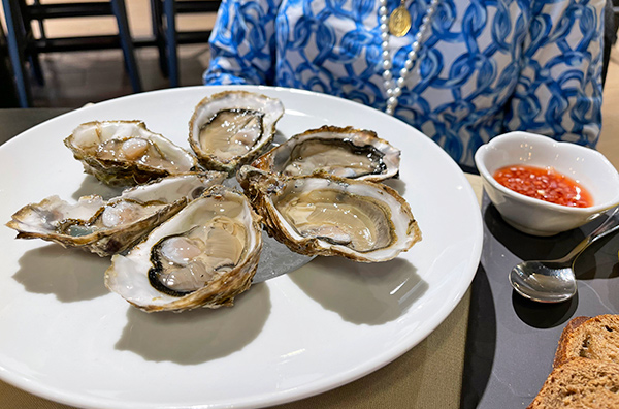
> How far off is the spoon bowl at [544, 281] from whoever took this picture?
Around 31.2 centimeters.
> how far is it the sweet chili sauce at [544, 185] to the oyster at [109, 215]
Around 22.7 centimeters.
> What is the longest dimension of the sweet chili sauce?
Around 5.5 centimeters.
